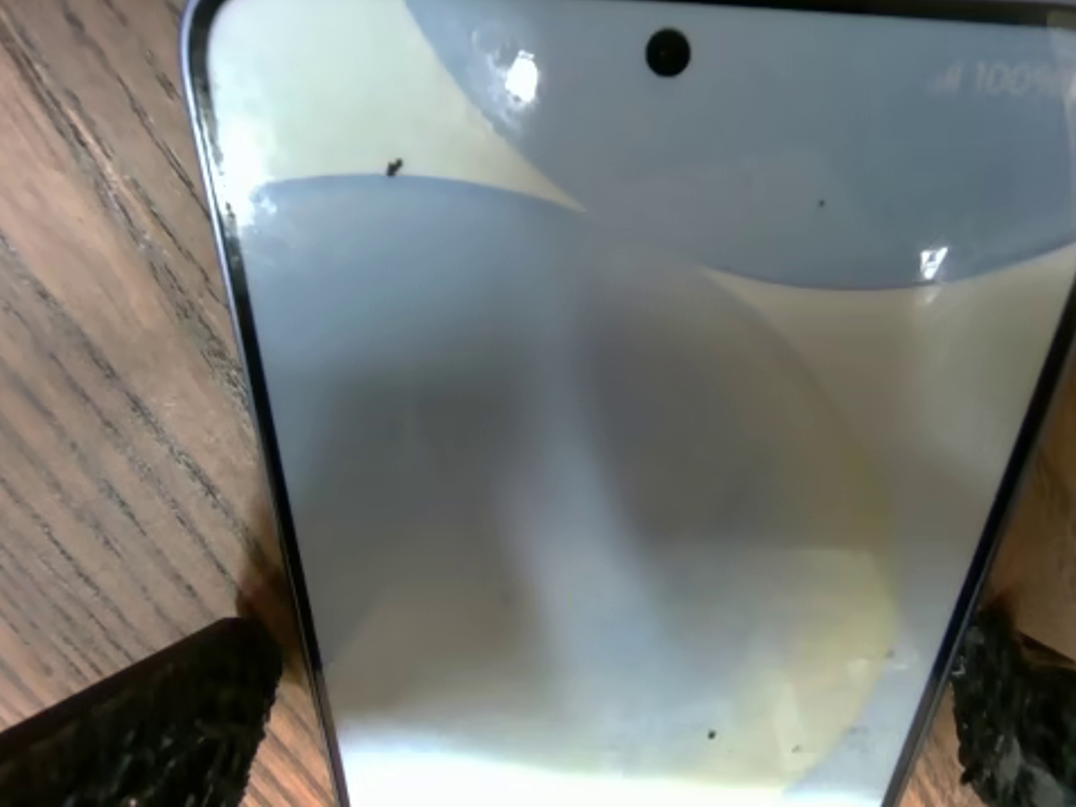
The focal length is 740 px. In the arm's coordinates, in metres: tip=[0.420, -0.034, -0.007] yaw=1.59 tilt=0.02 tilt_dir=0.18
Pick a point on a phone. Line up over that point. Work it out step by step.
Phone: pixel (646, 334)
Spot straight below the gripper: (617, 661)
Gap right in the image ≈ 0.003 m
Gap up in the image ≈ 0.047 m
Image right, in the arm's axes = (cos(yaw), sin(yaw)) = (cos(1.59), sin(1.59)) = (-0.019, 1.000)
Image up, in the arm's axes = (-sin(yaw), cos(yaw)) = (-1.000, -0.019)
Move = gap right * image right + gap up * image up = 0.003 * (-0.019, 1.000) + 0.047 * (-1.000, -0.019) = (-0.047, 0.002) m
New position = tip + move = (0.420, -0.034) + (-0.047, 0.002) = (0.373, -0.032) m
Length of the move = sqrt((-0.047)^2 + 0.002^2) = 0.047 m
Lined up before moving (within 0.02 m)? 0.047 >= 0.02, so no
